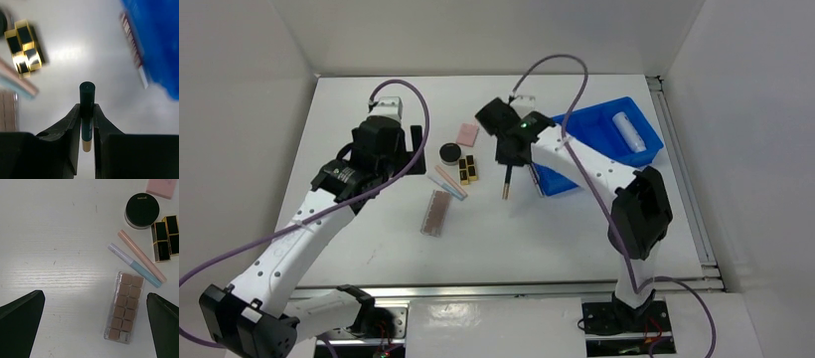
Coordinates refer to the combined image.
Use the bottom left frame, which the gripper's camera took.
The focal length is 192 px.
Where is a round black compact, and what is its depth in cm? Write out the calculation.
Position in the image: (142, 210)
Opposite edges: (131, 226), (151, 195)
Span in the image = sqrt((151 - 131)^2 + (226 - 195)^2) = 37 px
True span: about 6.7 cm
Distance = focal length * true span / span in the image = 192 * 6.7 / 37 = 34.8 cm
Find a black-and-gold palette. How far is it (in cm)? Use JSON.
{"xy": [166, 242], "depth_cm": 35.5}
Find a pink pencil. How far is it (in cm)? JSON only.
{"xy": [140, 255], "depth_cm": 36.8}
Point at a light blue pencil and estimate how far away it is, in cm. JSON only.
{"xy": [133, 264], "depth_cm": 36.4}
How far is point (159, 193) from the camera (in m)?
0.375
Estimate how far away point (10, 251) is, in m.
0.366
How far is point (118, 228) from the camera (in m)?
0.374
